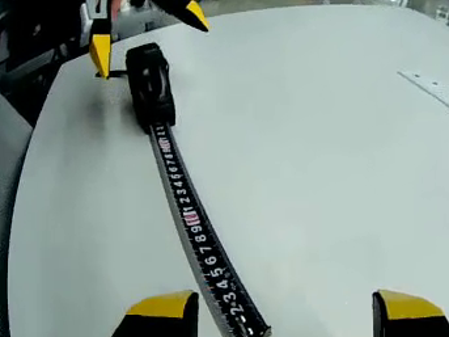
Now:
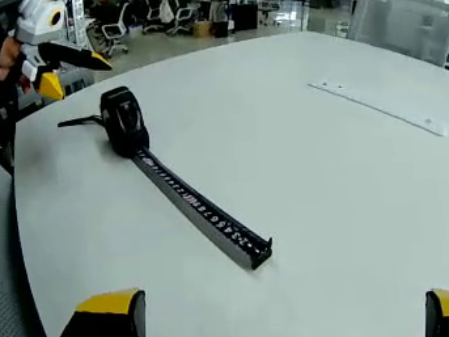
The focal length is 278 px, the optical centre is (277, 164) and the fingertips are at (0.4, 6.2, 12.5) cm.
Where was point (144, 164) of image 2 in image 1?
[159, 146]
